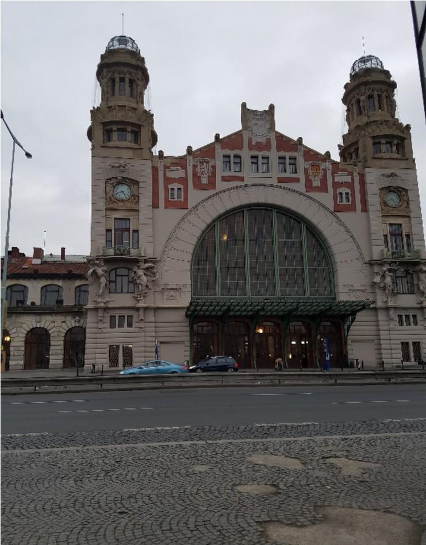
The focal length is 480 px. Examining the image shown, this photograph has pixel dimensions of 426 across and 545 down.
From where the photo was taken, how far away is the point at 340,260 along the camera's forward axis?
4606 cm

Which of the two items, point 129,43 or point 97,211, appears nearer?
point 97,211

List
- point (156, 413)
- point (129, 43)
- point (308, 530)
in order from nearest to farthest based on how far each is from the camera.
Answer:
point (308, 530) < point (156, 413) < point (129, 43)

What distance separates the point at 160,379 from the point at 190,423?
49.9 feet

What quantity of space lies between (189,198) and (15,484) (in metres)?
38.8

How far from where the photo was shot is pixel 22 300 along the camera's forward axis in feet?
172

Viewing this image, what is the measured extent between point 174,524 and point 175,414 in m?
9.44

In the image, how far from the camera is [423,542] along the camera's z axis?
5.67 m

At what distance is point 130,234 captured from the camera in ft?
145

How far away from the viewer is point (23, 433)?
1245 centimetres

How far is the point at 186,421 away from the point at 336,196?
1490 inches

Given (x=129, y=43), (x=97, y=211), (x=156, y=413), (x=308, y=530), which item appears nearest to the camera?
(x=308, y=530)

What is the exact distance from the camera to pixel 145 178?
4503cm

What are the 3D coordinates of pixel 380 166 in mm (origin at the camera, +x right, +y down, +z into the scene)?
(17111, -10841, 48781)

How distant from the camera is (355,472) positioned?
8.67 m

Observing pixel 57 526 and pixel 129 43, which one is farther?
pixel 129 43

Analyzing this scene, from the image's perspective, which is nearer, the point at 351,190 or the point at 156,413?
the point at 156,413

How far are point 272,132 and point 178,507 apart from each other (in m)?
45.1

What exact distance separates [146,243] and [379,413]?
31.3 meters

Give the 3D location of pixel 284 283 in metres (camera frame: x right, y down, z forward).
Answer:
(6.88, 1.05, 45.84)

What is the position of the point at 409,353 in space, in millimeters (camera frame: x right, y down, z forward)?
(18372, 7574, 44719)

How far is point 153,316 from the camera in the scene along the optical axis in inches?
1668

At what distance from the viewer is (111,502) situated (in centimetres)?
720
